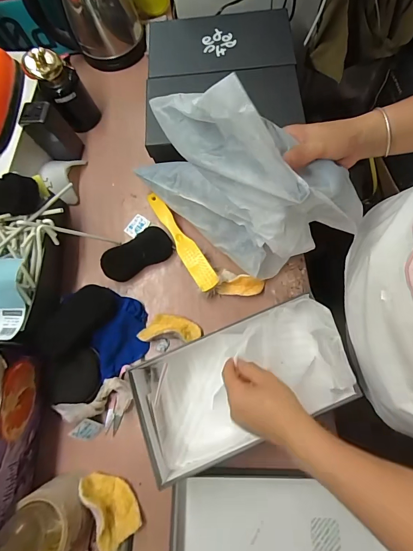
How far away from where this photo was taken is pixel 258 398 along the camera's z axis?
16.27 inches

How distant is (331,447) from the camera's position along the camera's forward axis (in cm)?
36.8

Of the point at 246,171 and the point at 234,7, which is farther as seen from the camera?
the point at 234,7

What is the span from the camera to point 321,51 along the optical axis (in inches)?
26.92

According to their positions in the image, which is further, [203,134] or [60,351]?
[60,351]

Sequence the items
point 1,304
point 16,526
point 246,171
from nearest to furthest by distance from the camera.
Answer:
point 246,171
point 16,526
point 1,304

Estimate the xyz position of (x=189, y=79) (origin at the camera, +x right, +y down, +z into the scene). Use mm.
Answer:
(-31, -397, 613)

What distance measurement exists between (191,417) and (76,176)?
0.494 meters

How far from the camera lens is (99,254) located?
2.098 feet

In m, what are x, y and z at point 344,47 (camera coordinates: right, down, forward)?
(0.301, -0.499, 0.628)

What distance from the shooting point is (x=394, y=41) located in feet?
2.110

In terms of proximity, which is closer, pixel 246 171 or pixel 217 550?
pixel 246 171

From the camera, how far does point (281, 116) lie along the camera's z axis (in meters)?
0.688

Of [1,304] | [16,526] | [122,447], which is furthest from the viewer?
[122,447]

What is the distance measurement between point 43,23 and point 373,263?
0.796m

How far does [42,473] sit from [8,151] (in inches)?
20.88

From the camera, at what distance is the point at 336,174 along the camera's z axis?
0.351 metres

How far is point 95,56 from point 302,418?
818mm

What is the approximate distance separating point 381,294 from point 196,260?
1.038 feet

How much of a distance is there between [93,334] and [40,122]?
0.384m

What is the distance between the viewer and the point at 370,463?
1.154ft

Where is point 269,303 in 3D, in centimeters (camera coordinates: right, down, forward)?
(11.6, 4.1, 59.2)

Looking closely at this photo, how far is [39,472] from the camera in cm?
57.8
